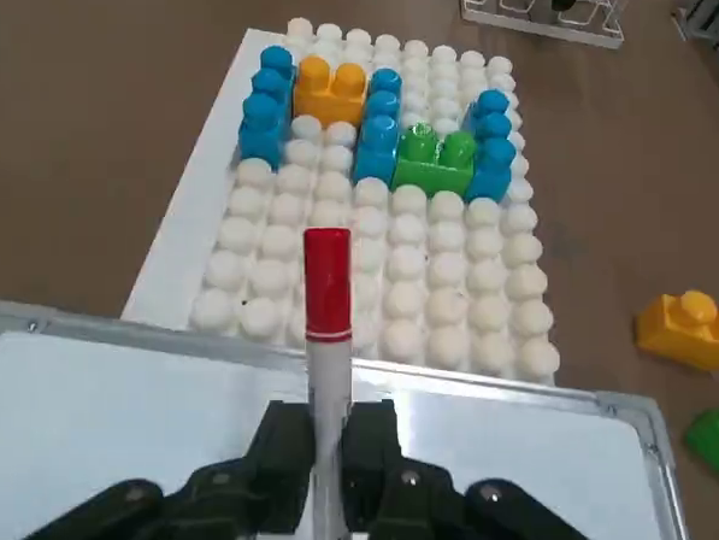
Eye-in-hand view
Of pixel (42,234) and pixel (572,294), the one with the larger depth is pixel (572,294).
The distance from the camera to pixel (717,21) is 701 mm.
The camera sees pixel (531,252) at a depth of 361 mm.
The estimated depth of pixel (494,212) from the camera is 380 mm.
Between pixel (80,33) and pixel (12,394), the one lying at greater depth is pixel (80,33).
